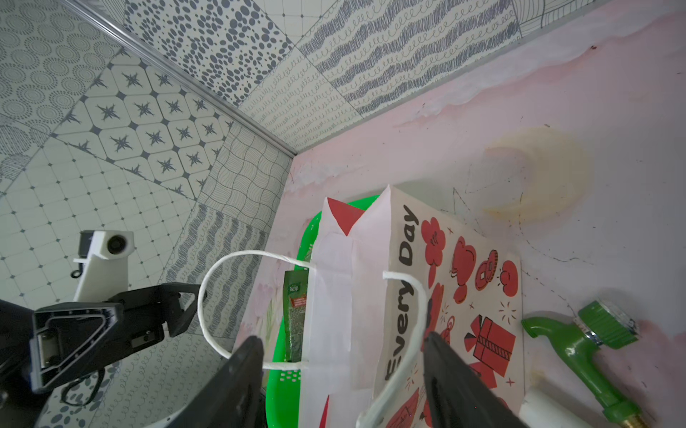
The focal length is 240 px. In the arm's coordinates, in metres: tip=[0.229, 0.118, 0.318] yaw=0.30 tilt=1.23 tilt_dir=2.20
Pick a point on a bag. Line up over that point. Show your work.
Bag: at (401, 237)
Where the gripper would land: (519, 382)
Offset right in the picture ≈ 0.003 m
Offset up in the picture ≈ 0.072 m
Picture right, in the arm's axes = (cos(yaw), sin(yaw)) = (cos(0.30), sin(0.30)) = (0.955, 0.296)
Picture up, in the arm's axes = (-sin(yaw), cos(yaw)) = (-0.296, 0.955)
Move = offset right × picture right + offset up × picture up = 0.003 × (0.955, 0.296) + 0.072 × (-0.296, 0.955) = (-0.018, 0.070) m
New position = tip + move = (0.229, 0.118) + (-0.018, 0.070) = (0.211, 0.188) m
Length of the move = √((-0.018)² + 0.070²) = 0.072 m
Lined up before moving (within 0.02 m)? 0.072 ≥ 0.02, so no
